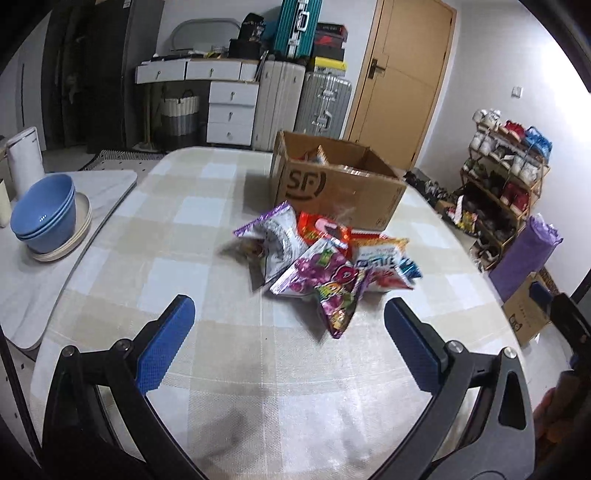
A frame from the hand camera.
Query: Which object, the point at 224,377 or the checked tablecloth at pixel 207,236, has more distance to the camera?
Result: The checked tablecloth at pixel 207,236 is further.
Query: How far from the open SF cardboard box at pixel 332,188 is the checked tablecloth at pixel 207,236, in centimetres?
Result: Somewhere around 22.4cm.
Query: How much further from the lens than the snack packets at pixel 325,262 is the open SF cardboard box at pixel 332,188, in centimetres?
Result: By about 8.6cm.
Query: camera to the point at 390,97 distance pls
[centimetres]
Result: The camera is 243.1cm from the point at 390,97.
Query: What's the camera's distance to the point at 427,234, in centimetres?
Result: 49.3cm or so.
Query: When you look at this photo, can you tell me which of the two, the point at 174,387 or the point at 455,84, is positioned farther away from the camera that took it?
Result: The point at 455,84 sits farther back.
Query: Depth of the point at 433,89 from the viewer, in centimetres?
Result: The point at 433,89 sits about 231.5cm away.
